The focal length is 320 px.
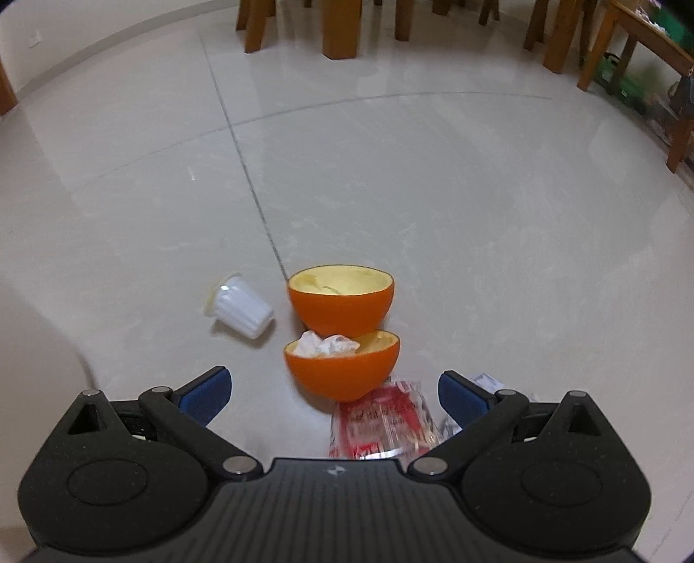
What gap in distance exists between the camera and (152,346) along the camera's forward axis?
254mm

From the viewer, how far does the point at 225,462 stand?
0.188ft

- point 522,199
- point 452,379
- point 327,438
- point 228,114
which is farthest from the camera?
point 228,114

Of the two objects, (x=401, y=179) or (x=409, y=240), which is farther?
(x=401, y=179)

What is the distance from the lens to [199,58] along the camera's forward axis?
24.42 inches

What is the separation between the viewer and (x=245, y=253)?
30.6 centimetres

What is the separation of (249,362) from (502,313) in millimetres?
232

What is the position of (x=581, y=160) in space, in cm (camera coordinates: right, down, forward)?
(46.4, -25.5, 44.6)

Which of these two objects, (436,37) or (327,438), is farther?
(436,37)

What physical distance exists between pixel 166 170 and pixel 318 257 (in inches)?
10.27

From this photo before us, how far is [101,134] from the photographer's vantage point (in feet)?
1.45

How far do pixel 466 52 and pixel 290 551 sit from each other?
1.08 meters

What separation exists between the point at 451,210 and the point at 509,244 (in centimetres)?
7.8

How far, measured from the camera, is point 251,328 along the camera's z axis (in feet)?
0.79

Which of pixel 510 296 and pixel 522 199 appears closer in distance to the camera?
pixel 510 296

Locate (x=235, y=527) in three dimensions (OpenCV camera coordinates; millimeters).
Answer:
(-16, 36, 39)

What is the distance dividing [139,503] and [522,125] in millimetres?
685

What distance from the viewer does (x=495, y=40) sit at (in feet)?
2.89

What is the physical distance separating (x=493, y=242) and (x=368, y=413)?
0.23 meters

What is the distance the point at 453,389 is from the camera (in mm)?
111

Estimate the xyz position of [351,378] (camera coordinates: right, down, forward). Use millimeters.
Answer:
(9, 53, 199)

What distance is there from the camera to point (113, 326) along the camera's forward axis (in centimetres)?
26.0

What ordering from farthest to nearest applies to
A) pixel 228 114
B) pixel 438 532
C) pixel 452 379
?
pixel 228 114
pixel 452 379
pixel 438 532
